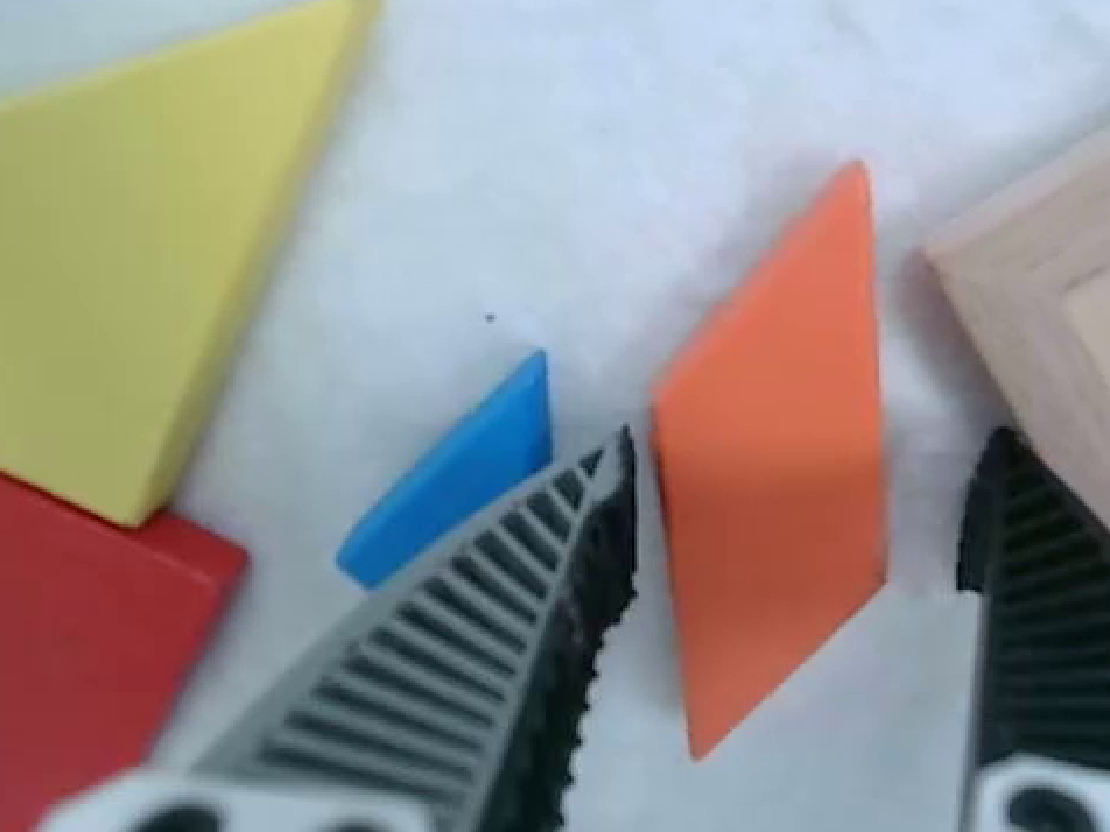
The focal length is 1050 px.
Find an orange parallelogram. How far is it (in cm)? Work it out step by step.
Pixel: (773, 446)
Opposite edges: (659, 467), (885, 455)
Size in pixels = √((885 - 659)² + (467 - 455)²) = 226 px
Physical size ≈ 2.6 cm
Depth = focal length · physical size / size in pixels = 1050 · 2.6 / 226 = 12.1 cm
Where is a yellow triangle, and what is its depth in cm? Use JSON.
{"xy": [124, 248], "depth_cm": 11.0}
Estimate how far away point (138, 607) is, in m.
0.123
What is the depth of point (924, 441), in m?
0.124
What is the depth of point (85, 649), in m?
0.124
